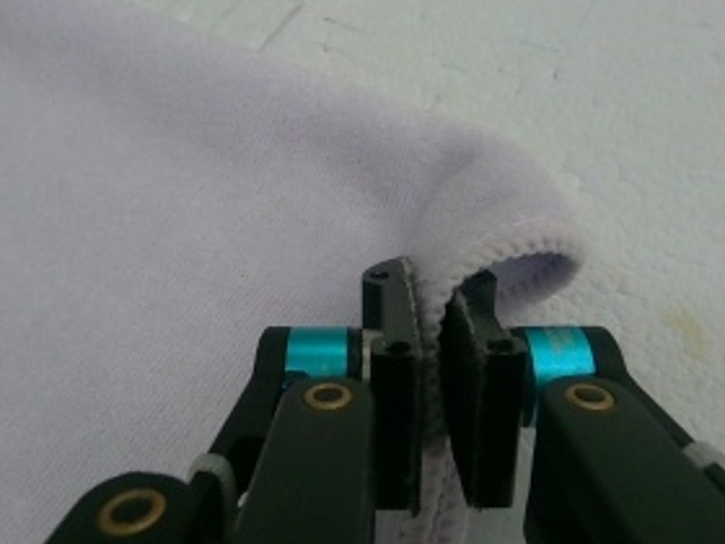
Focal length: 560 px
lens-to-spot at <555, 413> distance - 7 centimeters
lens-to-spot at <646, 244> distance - 12 centimeters
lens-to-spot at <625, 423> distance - 6 centimeters
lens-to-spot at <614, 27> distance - 14 centimeters
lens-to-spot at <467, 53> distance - 15 centimeters
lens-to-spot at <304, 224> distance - 12 centimeters
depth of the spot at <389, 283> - 9 centimeters
